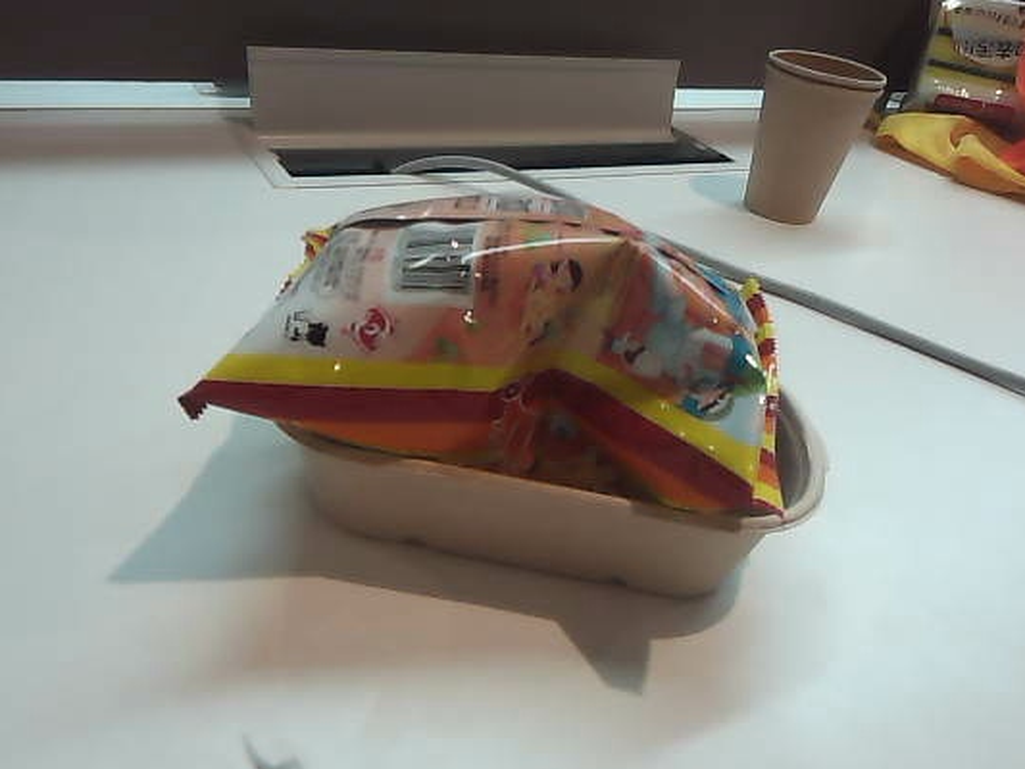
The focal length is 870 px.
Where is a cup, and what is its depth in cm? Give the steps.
Pixel: (820, 97)
Endpoints: (801, 223), (829, 56)
Size in the image = sqrt((829 - 801)**2 + (223 - 56)**2) = 169 px
Real size ~ 11.4 cm
Distance from the camera = focal length * real size / size in the image = 870 * 11.4 / 169 = 58.7 cm
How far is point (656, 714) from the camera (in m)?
0.260
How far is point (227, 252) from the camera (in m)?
0.463
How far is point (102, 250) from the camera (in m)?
0.445
